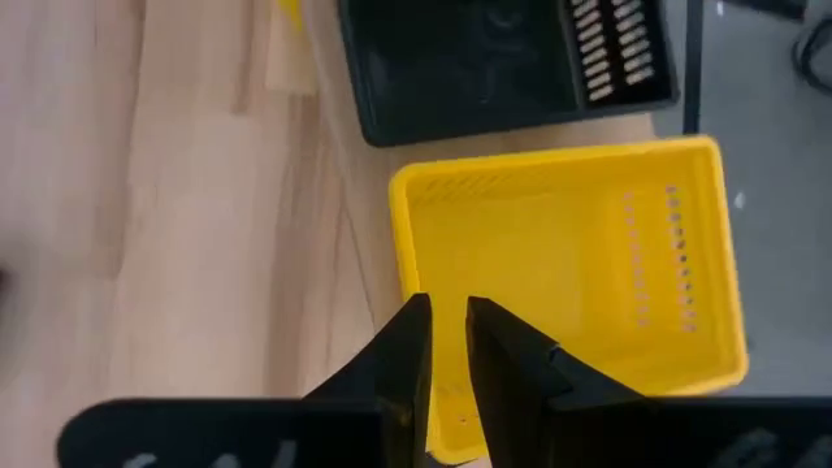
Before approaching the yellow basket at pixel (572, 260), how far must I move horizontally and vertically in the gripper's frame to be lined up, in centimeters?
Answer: Go 7.5 centimeters right and 3.7 centimeters down.
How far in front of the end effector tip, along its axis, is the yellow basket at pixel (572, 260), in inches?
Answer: Around 4.5 inches to go.
